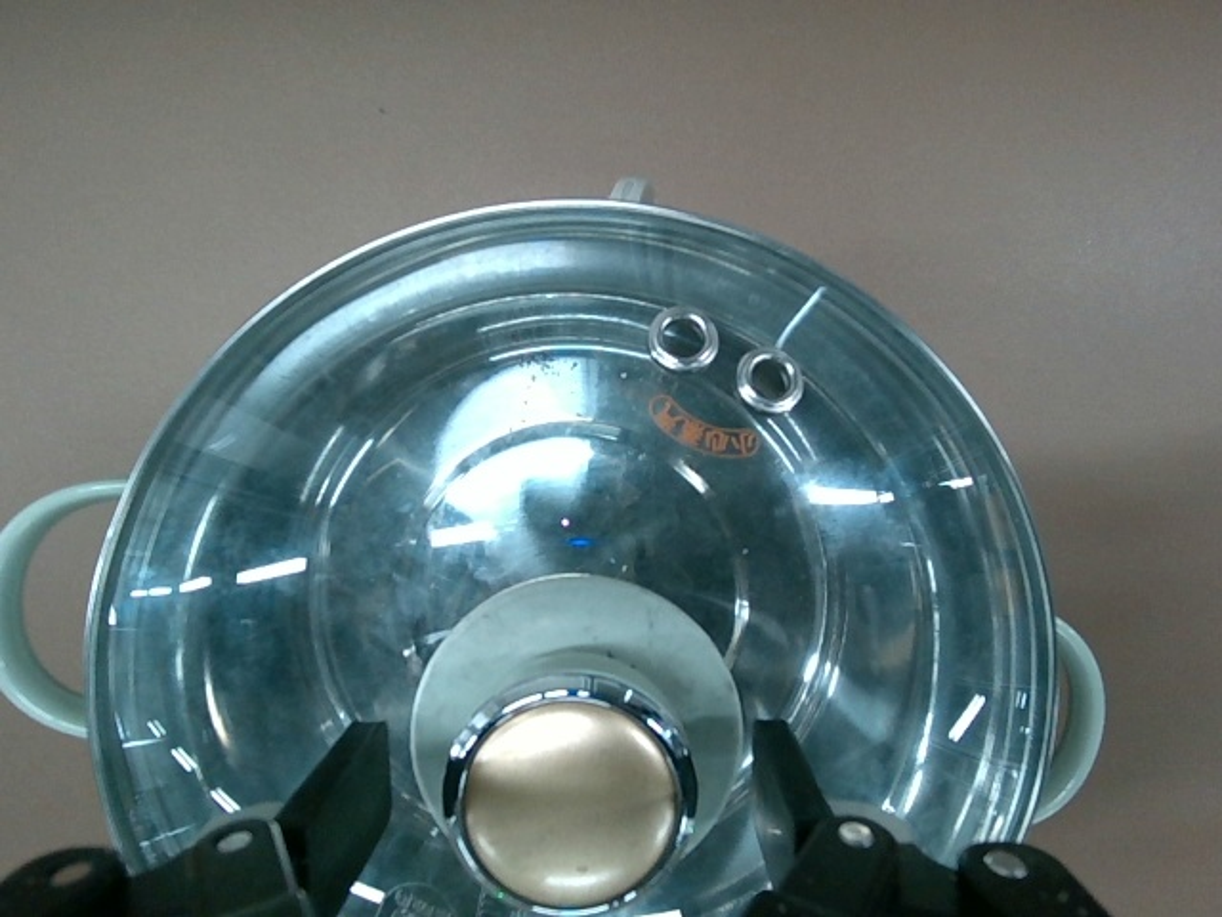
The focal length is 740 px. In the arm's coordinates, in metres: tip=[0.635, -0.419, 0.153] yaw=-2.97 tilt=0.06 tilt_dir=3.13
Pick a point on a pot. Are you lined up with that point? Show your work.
Pot: at (569, 491)
Where the gripper would land: (570, 746)
Gap right in the picture ≈ 0.001 m
Gap up in the picture ≈ 0.055 m
Picture right, in the arm's axes = (cos(yaw), sin(yaw)) = (cos(-2.97), sin(-2.97)) = (-0.985, -0.171)
Picture up, in the arm's axes = (-sin(yaw), cos(yaw)) = (0.171, -0.985)
Move = gap right × picture right + gap up × picture up = 0.001 × (-0.985, -0.171) + 0.055 × (0.171, -0.985) = (0.008, -0.054) m
Target = tip + move = (0.635, -0.419) + (0.008, -0.054) = (0.643, -0.473) m
Length of the move = √(0.008² + (-0.054)²) = 0.055 m
Lined up (within 0.02 m)? 0.055 ≥ 0.02, so no
